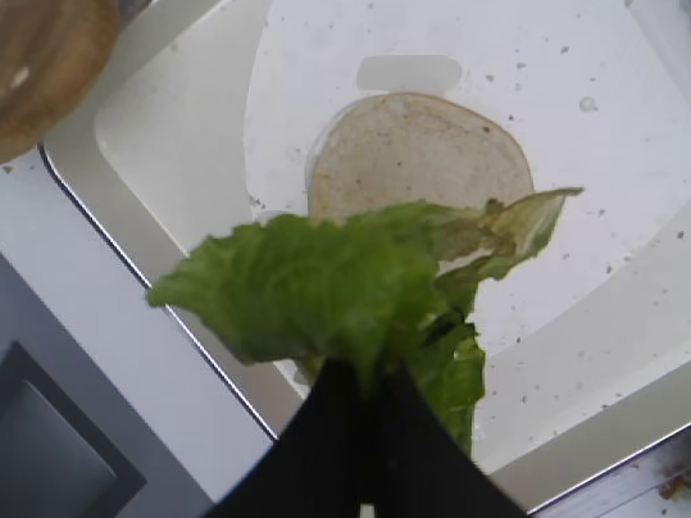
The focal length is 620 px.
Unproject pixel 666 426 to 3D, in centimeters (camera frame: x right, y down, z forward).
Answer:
(13.1, 6.8, 25.7)

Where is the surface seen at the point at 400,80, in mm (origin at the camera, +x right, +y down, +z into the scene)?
(22, -71, 246)

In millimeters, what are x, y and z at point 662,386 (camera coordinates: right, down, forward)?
(136, 55, 269)

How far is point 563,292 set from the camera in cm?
26.4

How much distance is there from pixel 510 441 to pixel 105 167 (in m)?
0.215

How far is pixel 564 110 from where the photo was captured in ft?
0.796

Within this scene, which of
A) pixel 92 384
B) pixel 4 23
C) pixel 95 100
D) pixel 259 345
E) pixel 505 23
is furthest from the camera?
pixel 92 384

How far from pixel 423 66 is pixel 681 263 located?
5.25 inches

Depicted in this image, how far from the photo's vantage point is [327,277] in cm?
11.3

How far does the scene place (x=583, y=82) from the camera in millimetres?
239

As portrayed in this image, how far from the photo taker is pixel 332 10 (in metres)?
0.242

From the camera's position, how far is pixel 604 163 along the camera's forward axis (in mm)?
247

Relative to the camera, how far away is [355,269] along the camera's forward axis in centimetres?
11.2

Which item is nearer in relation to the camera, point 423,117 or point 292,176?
point 423,117

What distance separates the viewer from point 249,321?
0.386 ft

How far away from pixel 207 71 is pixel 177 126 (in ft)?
0.086

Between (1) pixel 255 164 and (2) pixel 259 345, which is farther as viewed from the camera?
(1) pixel 255 164

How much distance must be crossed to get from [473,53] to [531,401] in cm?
15.3

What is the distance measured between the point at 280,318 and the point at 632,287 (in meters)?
0.196

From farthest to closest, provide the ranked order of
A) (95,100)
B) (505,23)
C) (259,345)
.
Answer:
(95,100) → (505,23) → (259,345)

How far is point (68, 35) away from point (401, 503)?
0.615ft

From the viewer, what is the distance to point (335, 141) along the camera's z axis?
0.247m

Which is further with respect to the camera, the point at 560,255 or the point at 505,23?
the point at 560,255
